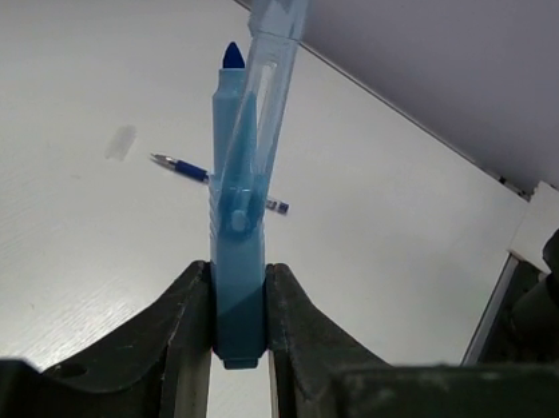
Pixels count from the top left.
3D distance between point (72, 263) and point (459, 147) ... 22.7 inches
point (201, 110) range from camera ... 22.0 inches
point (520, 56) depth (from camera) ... 26.4 inches
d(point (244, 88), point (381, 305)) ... 14.8 inches
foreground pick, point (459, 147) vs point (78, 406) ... point (78, 406)
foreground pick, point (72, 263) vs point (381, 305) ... point (72, 263)
